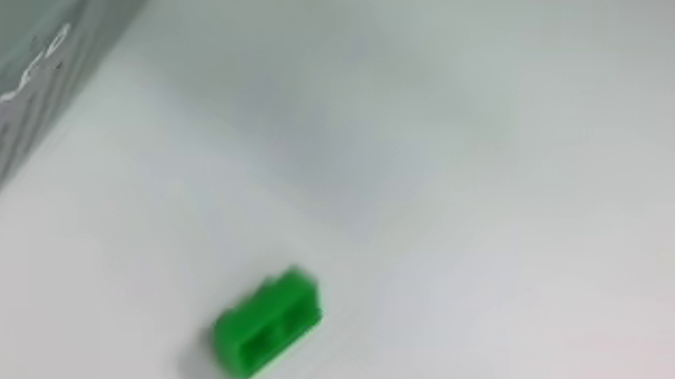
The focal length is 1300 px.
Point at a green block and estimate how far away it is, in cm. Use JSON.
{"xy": [266, 320], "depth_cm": 34.5}
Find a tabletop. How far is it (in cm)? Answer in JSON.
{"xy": [579, 22], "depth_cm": 45.2}
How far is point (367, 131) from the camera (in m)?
0.40
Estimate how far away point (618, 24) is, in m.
0.46
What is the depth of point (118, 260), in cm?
35.8
